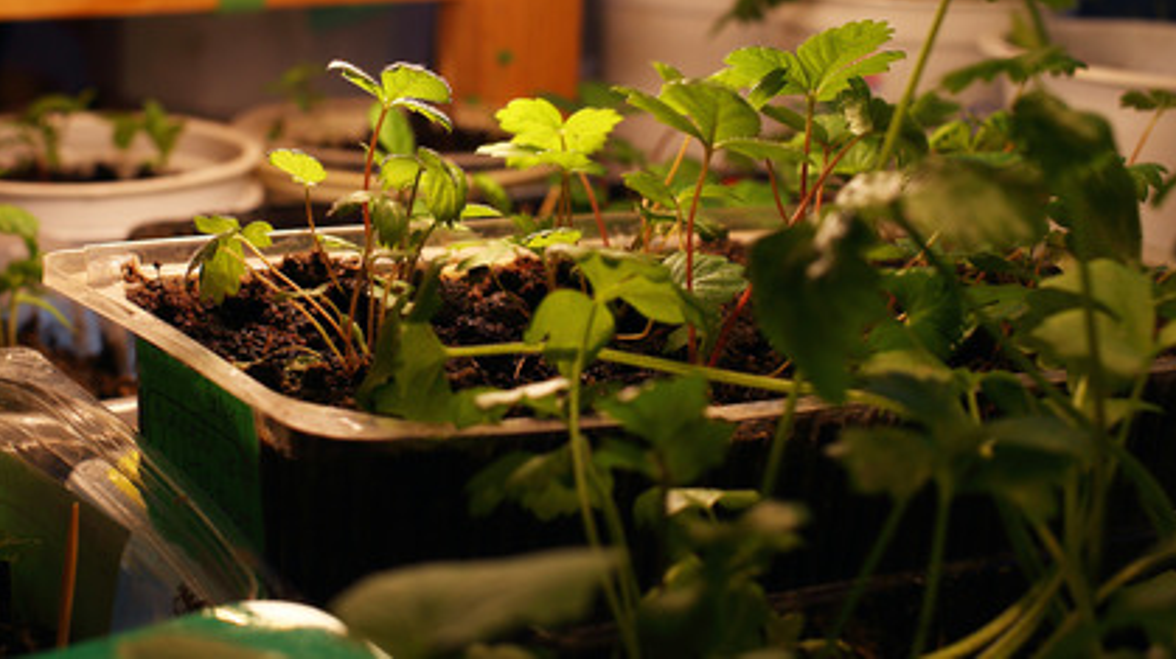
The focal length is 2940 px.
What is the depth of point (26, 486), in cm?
65.7
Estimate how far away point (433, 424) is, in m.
0.583
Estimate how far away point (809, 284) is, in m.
0.531
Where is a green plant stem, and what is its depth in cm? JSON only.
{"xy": [638, 365], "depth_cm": 61.8}
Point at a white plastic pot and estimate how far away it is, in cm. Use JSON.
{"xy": [96, 206], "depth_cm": 86.8}
